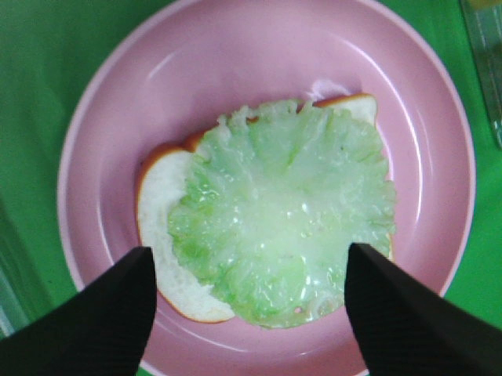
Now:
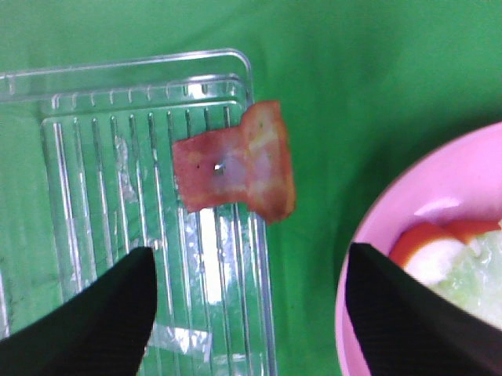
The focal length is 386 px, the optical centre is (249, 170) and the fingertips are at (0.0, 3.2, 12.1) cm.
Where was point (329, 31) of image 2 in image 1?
out of view
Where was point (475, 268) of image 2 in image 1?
[208, 173]
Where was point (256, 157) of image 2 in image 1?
out of view
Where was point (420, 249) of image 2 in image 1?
[149, 171]
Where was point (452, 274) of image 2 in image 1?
[188, 187]
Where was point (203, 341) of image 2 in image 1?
out of view
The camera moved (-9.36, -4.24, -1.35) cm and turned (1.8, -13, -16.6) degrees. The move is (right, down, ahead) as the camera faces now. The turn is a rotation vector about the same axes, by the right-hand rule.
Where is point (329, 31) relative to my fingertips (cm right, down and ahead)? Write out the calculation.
Same point in image 1: out of view, so can't triangulate
Estimated depth ≈ 21.7 cm
Right of the camera = (x − centre x) × depth / focal length = (329 − 249) × 21.7 / 386 = 4.5 cm
Down from the camera = (y − centre y) × depth / focal length = (31 − 170) × 21.7 / 386 = -7.8 cm
From the fingertips = (right, down, depth) − fingertips = (4.5, -7.8, 21.7) − (0.0, 3.2, 12.1) = (4.5, -11.0, 9.6) cm
Would the fingertips close on that exact spot? no
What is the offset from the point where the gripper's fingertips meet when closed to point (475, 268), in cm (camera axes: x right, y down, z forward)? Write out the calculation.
Same point in image 1: (208, 173)
Lens distortion: small
Corrected for the turn = (208, 173) rotated by (-1.8, 13, 16.6) degrees = (294, 186)
Shift in x = 294 − 475 = -181 px
Pixels from centre = 294 − 249 = 45 px
Depth = (focal length × move right − pixels from centre × move ahead) / shift = (386 × (-9.36) − 45 × (-1.35)) / (-181) = (-3612.96 − (-60.75)) / (-181) = -3552.21 / (-181) = 19.6 cm
Right of the camera ≈ 11.3 cm
Down from the camera ≈ 4.9 cm
From the fingertips = (right, down, depth) − fingertips = (11.3, 4.9, 19.6) − (0.0, 3.2, 12.1) = (11.3, 1.7, 7.5) cm
Would the fingertips close on that exact spot? no
